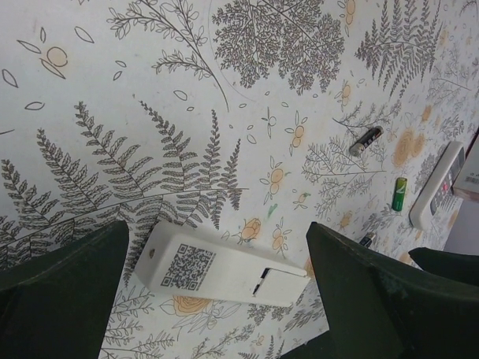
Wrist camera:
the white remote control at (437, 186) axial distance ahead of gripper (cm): 20
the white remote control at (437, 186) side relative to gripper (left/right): right
